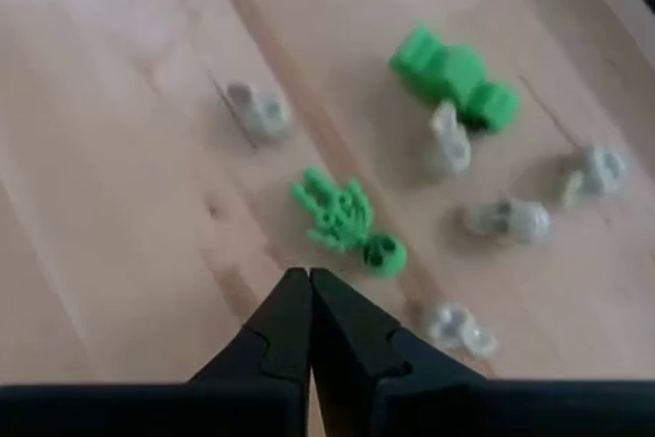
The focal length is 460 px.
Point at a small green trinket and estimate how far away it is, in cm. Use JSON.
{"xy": [338, 207], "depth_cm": 11.7}
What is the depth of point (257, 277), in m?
0.13
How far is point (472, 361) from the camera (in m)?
0.12
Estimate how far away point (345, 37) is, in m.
0.13
